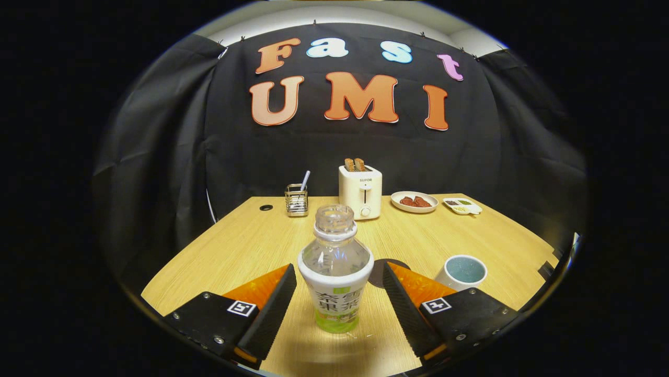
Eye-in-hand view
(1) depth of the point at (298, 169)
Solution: 30.7 inches.
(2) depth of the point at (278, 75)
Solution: 24.3 inches.
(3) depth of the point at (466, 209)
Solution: 21.7 inches.
